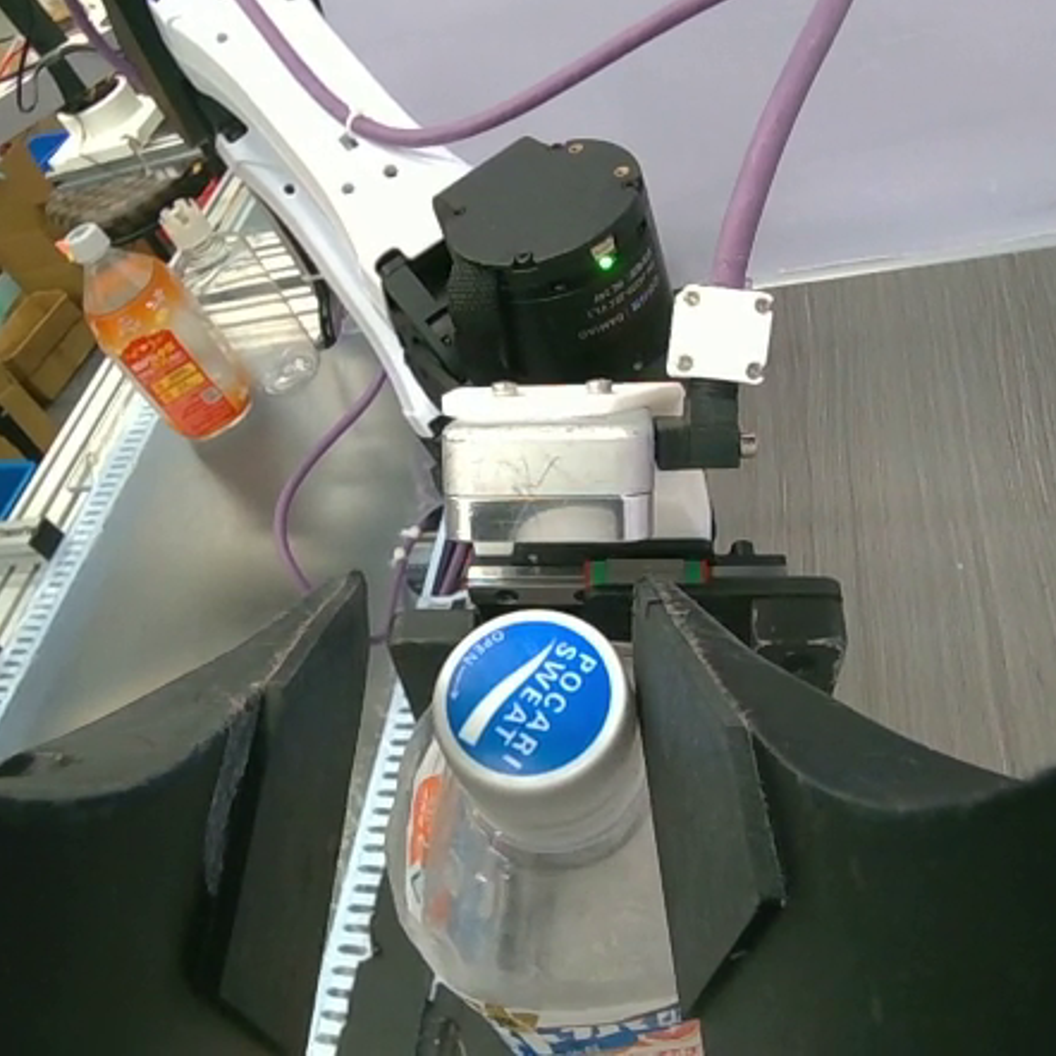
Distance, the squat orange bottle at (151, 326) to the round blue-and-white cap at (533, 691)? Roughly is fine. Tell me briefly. 70 cm
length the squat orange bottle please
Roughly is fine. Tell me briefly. It's about 20 cm long.
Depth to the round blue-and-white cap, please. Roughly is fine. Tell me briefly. Close to 13 cm.
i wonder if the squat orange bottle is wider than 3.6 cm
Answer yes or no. yes
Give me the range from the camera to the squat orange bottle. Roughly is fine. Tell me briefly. Depth: 75 cm.
